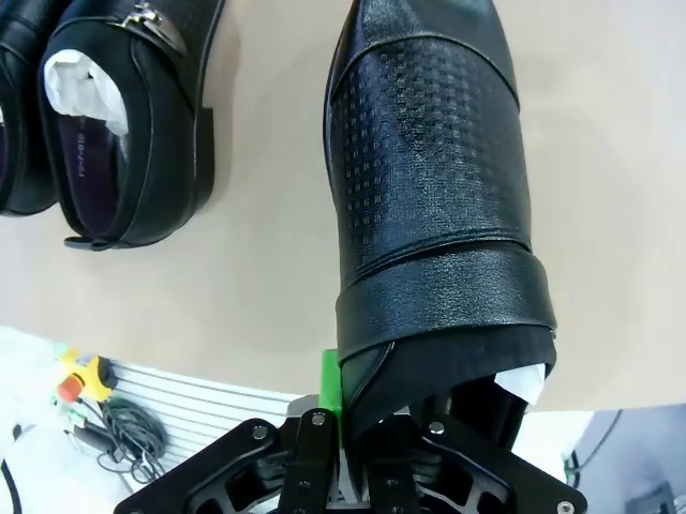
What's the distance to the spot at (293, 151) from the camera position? 23.4 centimetres.
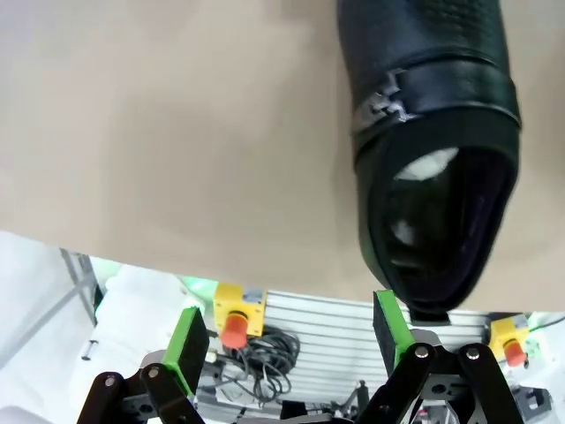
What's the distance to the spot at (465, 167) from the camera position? 15.6 centimetres.
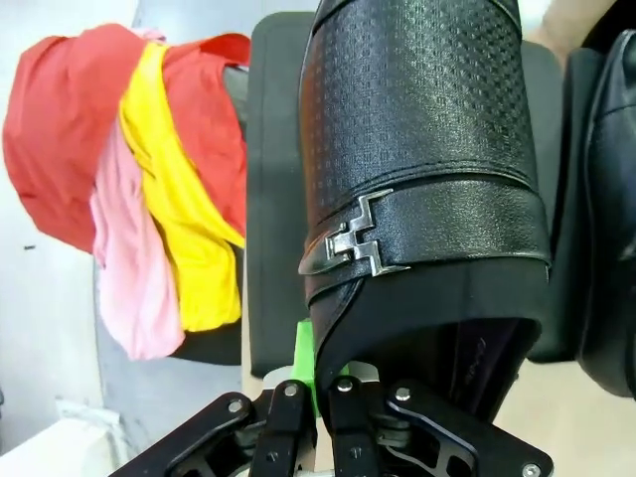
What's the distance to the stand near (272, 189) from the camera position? 22.5 centimetres.
